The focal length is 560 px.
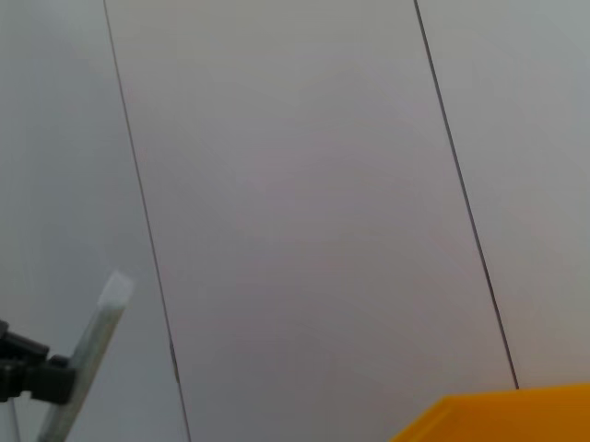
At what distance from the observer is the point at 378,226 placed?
0.542 m

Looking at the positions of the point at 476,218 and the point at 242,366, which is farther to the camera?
the point at 242,366

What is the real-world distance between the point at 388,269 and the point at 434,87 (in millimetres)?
175

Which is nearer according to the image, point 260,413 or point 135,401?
point 260,413

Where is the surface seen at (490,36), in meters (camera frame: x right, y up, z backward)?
(0.164, 0.161, -0.488)

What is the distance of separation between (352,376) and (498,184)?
0.767 feet

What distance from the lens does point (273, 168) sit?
0.603m

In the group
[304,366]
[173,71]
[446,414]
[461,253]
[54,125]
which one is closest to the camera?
[446,414]

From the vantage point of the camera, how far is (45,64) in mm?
809

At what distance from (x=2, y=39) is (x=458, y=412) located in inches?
33.12

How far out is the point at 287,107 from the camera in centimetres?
59.1

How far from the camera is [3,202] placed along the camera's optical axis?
88.1 centimetres

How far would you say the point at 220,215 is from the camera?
644mm

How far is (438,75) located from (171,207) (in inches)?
13.83

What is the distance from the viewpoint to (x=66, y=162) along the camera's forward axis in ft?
2.595

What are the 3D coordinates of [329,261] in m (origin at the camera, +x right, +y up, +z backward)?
(0.029, -0.041, -0.571)

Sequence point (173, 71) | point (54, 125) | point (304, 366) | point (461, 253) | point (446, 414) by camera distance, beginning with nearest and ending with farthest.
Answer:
point (446, 414) < point (461, 253) < point (304, 366) < point (173, 71) < point (54, 125)

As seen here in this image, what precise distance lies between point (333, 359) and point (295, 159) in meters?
0.211

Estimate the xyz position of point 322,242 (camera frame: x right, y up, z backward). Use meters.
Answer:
(0.022, -0.021, -0.575)

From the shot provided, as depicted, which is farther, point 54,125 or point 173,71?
point 54,125

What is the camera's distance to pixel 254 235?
61.9 cm

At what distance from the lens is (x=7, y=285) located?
88.6 cm

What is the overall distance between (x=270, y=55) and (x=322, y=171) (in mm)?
141
